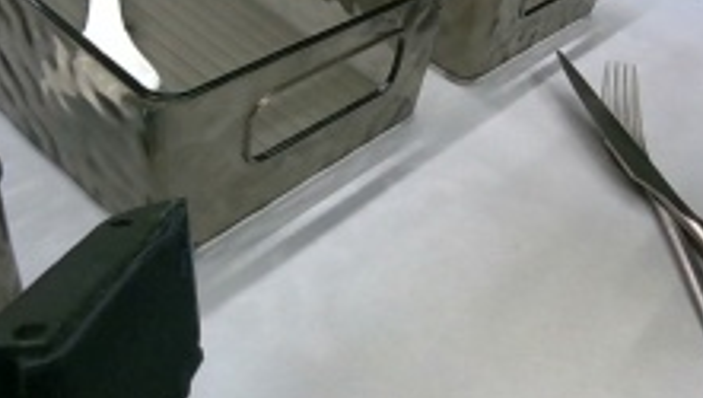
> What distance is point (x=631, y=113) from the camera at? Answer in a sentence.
The z-distance from the camera to point (x=631, y=113) is 15 inches.
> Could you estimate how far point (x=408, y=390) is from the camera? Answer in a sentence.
Point (x=408, y=390) appears at a camera distance of 9 inches.
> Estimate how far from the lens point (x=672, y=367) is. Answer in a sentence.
Relative to the camera, point (x=672, y=367) sits at a depth of 10 inches.
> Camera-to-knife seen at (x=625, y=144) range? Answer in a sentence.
The knife seen at (x=625, y=144) is at a depth of 13 inches.
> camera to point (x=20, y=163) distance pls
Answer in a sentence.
Point (x=20, y=163) sits 11 inches from the camera.
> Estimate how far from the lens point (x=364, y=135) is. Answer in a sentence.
The range from the camera to point (x=364, y=135) is 12 inches.
